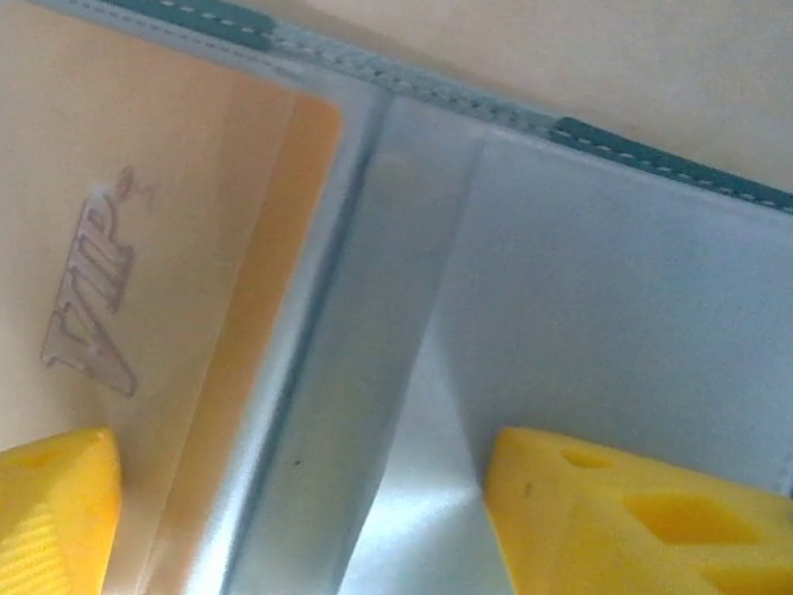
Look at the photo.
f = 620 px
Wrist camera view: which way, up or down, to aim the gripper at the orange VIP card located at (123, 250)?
up
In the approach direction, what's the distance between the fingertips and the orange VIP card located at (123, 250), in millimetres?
12
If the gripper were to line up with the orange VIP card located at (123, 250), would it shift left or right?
left
